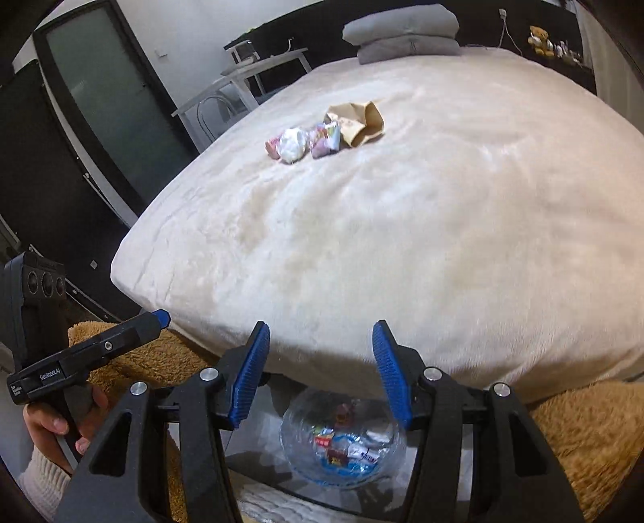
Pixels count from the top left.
Can you tell how far the surface at (x=423, y=257) is from the camera?
0.188 meters.
Along the viewing direction, how far away is the surface at (x=300, y=300)?
0.222 meters.
Along the viewing direction, how far away is the surface at (x=188, y=241)?
0.327 meters.
how far between the surface at (x=189, y=140) and the surface at (x=192, y=306)
1.605 meters.
How far is the surface at (x=149, y=295) from where the picture was taken?
0.329 meters.
What depth does the camera see the surface at (x=189, y=140) at?
1.371 meters.
What is the depth value of the surface at (x=430, y=351)?
0.164 meters.
I want to know how far the surface at (x=192, y=306) is from the camera.
0.279 meters.
